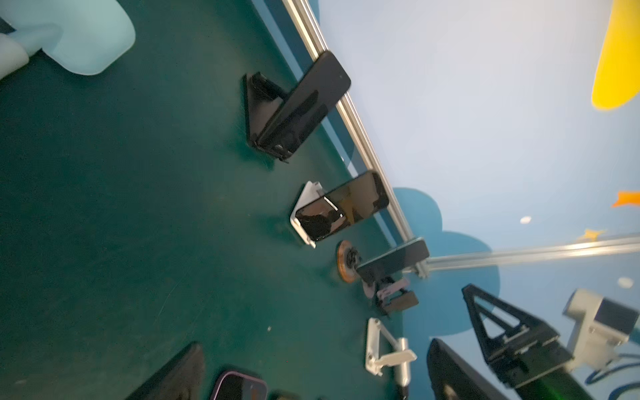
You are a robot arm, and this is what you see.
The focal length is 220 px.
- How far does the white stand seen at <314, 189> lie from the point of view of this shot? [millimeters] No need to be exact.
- The camera is separated from the white stand seen at <314, 189> by 444mm.
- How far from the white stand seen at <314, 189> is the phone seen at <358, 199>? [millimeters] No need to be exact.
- Measured point to point, the phone seen at <358, 199> and the white stand seen at <314, 189> are 130mm apart.
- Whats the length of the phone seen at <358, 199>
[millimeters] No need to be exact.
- At its longest, the phone seen at <358, 199> measures roughly 136mm.
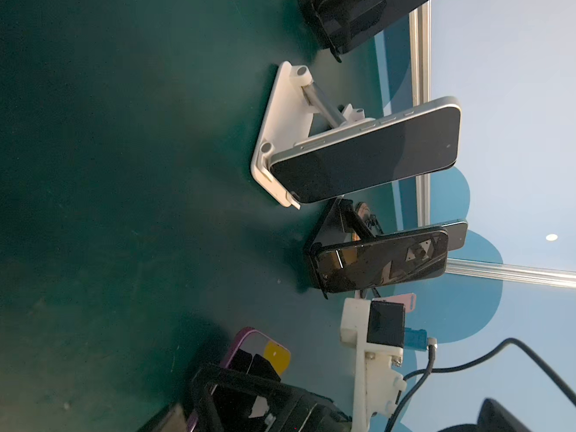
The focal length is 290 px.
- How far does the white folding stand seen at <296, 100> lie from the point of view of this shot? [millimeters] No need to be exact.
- The camera is separated from the white folding stand seen at <296, 100> by 266mm.
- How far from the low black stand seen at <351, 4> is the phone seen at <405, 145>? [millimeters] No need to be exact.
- Measured point to point, the phone seen at <405, 145> and the low black stand seen at <351, 4> are 155mm apart.
